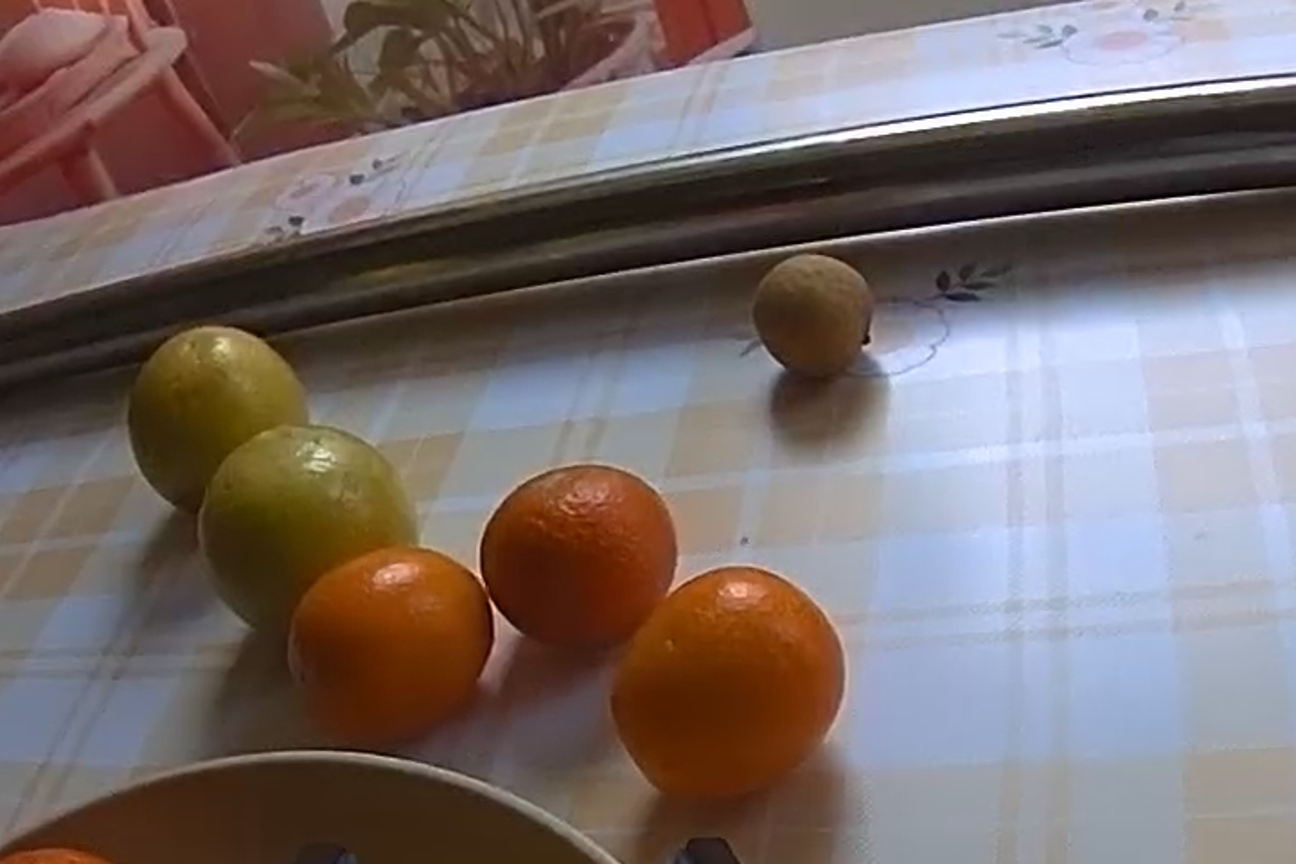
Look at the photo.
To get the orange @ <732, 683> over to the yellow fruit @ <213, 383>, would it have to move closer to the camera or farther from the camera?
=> farther
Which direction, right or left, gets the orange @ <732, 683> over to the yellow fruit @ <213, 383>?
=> left
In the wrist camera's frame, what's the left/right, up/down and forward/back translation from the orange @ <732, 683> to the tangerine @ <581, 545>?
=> left 0.022 m, up 0.022 m, forward 0.040 m
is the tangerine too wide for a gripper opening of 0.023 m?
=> yes
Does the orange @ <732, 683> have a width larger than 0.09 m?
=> no
